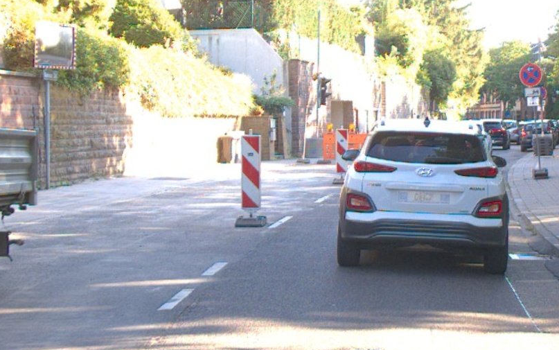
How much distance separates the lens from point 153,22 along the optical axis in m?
45.4

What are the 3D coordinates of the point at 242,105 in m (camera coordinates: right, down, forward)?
(-1.33, -2.39, 40.67)

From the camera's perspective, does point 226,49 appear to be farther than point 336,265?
Yes

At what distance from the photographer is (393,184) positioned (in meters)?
11.1

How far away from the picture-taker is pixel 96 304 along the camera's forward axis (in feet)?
31.1

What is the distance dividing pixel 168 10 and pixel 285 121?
6403 mm

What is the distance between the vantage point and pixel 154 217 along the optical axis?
1787 cm

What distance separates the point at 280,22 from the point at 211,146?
1114 cm

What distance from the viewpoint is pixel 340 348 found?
766cm

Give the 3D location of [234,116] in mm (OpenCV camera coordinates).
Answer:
(-1630, -2021, 41024)

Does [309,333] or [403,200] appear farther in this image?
[403,200]

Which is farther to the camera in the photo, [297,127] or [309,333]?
[297,127]

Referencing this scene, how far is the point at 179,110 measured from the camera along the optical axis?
33497 millimetres

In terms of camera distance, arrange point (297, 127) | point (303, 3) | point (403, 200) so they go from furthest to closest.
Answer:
point (303, 3) > point (297, 127) > point (403, 200)

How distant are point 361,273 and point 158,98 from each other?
20.8 m

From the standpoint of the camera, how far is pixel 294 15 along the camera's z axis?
162 ft

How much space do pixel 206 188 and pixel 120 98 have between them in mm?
5487

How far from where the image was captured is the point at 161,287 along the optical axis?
10.4m

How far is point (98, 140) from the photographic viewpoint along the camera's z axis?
27818 millimetres

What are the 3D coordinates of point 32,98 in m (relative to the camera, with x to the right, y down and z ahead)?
(-5.17, -1.55, 23.88)

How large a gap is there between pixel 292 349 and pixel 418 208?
3.64 metres

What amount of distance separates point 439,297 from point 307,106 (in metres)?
31.6

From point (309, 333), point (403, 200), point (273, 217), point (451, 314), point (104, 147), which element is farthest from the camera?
point (104, 147)
